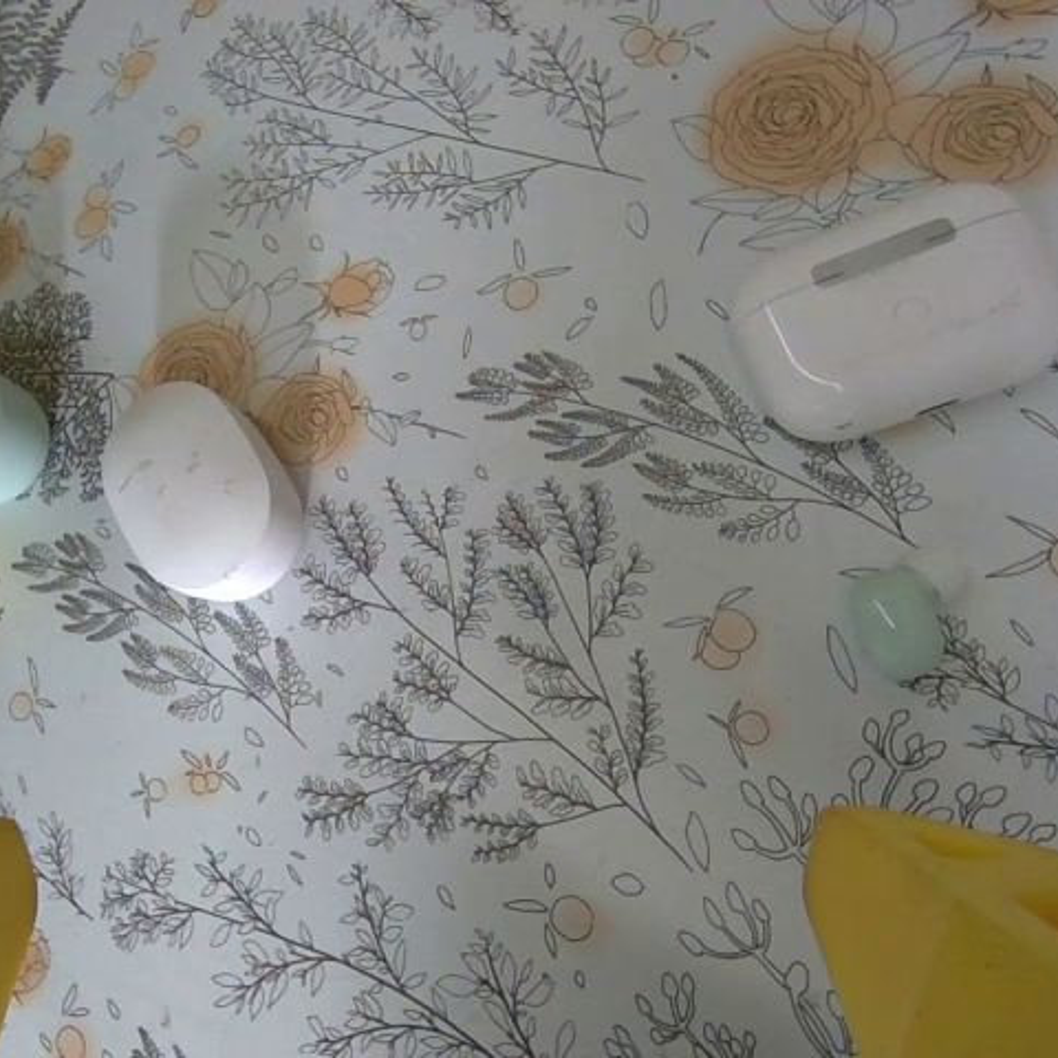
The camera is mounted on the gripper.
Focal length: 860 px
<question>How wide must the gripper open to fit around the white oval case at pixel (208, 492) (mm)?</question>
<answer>About 43 mm across.</answer>
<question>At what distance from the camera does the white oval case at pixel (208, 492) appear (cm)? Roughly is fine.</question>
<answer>The depth is 21 cm.</answer>
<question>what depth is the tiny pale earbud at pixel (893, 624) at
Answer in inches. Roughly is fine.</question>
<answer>Close to 7 in.</answer>
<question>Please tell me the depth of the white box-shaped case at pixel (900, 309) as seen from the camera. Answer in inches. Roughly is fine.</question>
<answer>Around 7 in.</answer>
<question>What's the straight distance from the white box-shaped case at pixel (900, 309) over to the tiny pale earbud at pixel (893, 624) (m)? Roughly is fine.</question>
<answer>Roughly 0.06 m.</answer>
